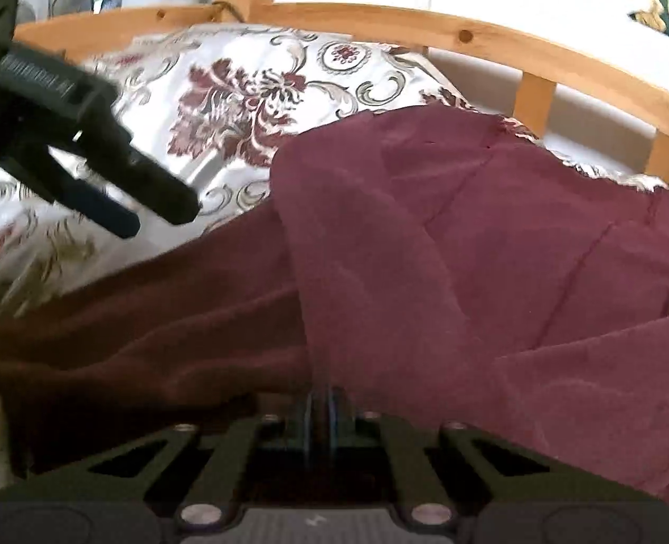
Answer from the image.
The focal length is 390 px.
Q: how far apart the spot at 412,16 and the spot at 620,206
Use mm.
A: 367 mm
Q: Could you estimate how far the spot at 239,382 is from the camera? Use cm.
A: 15.9 cm
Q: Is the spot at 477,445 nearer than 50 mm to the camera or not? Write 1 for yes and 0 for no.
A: 0
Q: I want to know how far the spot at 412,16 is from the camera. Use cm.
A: 45.2 cm
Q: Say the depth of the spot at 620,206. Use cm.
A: 29.0 cm
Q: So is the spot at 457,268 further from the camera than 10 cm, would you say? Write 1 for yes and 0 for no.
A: 1
